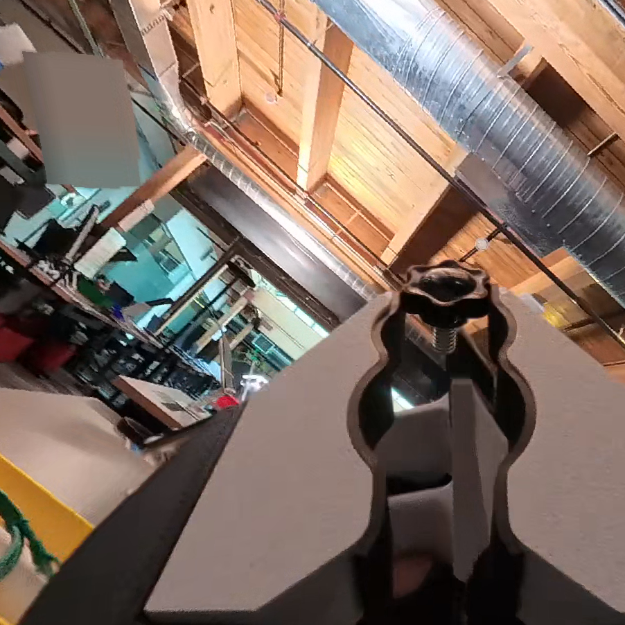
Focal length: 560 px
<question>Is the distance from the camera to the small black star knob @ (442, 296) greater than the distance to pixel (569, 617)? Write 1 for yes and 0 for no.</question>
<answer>1</answer>
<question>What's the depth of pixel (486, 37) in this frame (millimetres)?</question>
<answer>3334 millimetres.</answer>
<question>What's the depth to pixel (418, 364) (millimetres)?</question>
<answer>3048 millimetres.</answer>
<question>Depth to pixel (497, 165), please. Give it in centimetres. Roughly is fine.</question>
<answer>267 centimetres.</answer>
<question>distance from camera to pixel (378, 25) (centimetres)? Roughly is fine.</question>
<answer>264 centimetres.</answer>
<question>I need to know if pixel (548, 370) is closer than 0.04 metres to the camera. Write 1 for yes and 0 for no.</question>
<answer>0</answer>
